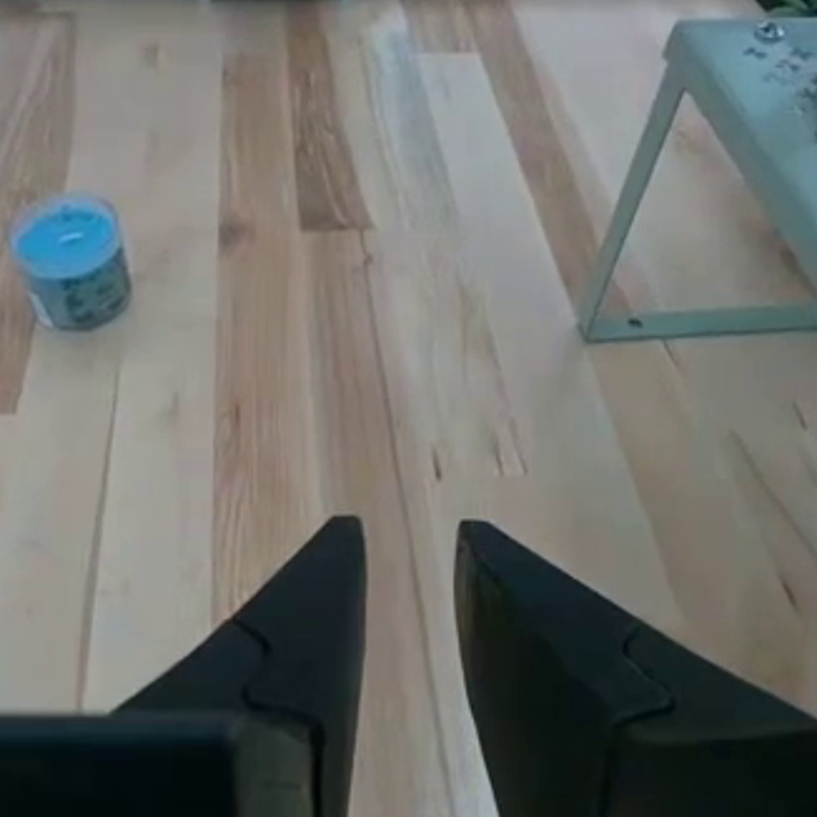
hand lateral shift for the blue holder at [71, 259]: left by 13 cm
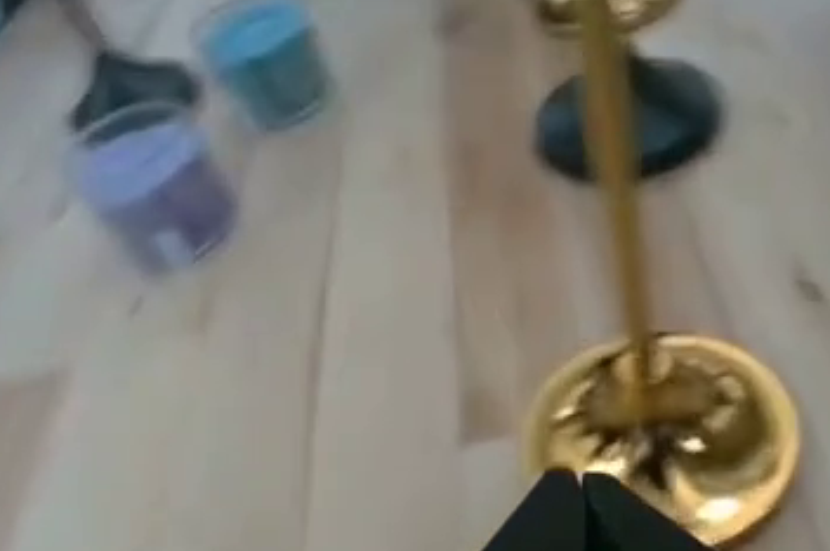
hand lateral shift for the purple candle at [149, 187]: left by 14 cm
